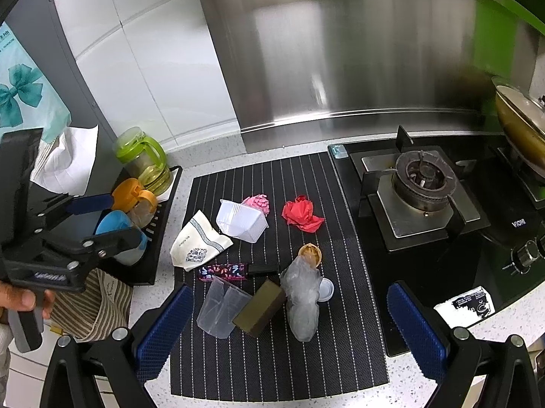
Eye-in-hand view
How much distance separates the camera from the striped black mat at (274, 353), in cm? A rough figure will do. 27 centimetres.
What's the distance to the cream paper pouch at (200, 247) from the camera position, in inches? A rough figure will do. 14 inches.
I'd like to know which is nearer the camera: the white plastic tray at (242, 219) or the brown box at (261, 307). The brown box.
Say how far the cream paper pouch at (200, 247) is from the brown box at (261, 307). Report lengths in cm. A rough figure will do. 15 centimetres.
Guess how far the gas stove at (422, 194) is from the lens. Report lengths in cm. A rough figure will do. 32 centimetres.
